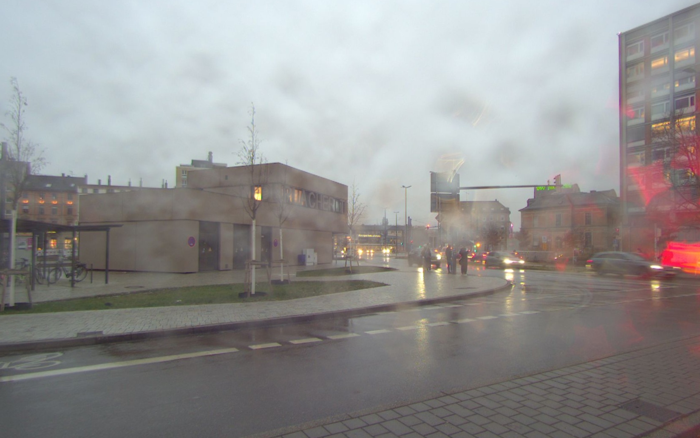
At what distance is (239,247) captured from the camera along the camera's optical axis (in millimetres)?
27390

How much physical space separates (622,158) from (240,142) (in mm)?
79557

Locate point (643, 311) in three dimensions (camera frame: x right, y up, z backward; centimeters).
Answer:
(1783, -539, -2564)

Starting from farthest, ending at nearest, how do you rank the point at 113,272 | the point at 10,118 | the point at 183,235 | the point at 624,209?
the point at 624,209
the point at 183,235
the point at 113,272
the point at 10,118

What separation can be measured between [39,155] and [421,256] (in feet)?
71.6

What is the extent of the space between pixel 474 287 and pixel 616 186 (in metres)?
74.4

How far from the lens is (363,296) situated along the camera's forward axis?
1168 centimetres

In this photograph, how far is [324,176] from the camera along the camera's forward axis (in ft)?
126

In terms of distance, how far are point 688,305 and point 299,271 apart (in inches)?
893

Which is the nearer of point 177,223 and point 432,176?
point 177,223

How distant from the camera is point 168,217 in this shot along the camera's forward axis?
2321 centimetres

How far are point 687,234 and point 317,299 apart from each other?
2504cm

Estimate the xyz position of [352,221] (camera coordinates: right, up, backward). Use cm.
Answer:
(15, -14, -2655)

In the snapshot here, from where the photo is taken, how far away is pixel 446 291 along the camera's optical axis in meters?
12.4

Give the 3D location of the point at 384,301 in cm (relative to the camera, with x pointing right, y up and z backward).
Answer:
(87, -198, -1045)

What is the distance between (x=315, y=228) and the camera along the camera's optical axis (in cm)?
3664

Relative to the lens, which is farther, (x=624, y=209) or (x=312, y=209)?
(x=624, y=209)

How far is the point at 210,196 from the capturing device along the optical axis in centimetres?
2468

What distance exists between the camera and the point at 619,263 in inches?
987

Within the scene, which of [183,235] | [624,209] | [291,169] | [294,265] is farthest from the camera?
[624,209]

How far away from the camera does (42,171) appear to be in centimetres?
1122

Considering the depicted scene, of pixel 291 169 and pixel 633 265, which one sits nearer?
pixel 633 265

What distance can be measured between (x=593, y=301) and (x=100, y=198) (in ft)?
86.4
